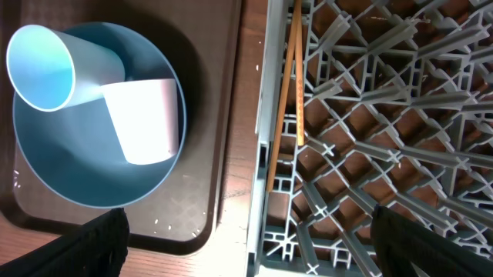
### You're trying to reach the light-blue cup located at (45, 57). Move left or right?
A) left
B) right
A

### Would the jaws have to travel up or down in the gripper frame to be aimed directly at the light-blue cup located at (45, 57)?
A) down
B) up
B

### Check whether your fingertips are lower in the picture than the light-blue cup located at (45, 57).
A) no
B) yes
B

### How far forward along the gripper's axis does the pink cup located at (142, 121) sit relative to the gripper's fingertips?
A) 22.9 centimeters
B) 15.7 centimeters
B

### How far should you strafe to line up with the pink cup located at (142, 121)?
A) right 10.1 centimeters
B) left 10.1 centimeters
B

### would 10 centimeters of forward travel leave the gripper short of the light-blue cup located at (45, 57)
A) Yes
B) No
A

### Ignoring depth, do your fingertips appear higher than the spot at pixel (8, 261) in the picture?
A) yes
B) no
A

